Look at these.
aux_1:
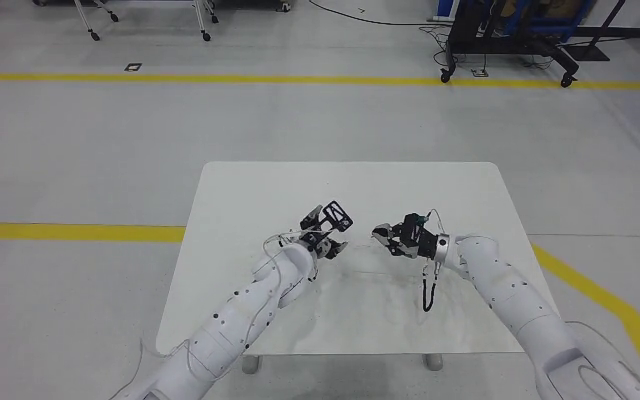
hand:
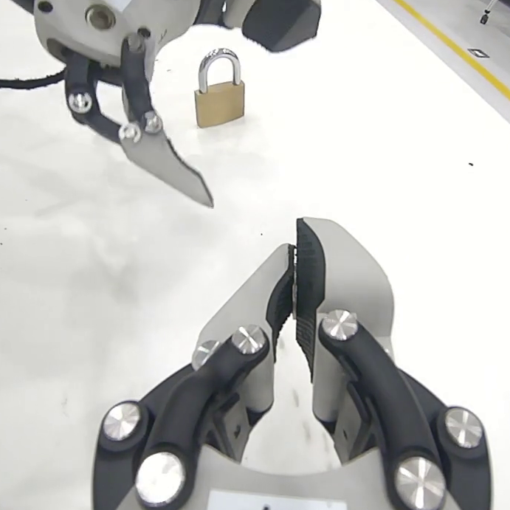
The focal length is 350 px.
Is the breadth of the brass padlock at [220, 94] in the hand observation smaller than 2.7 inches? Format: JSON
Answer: {"value": true}
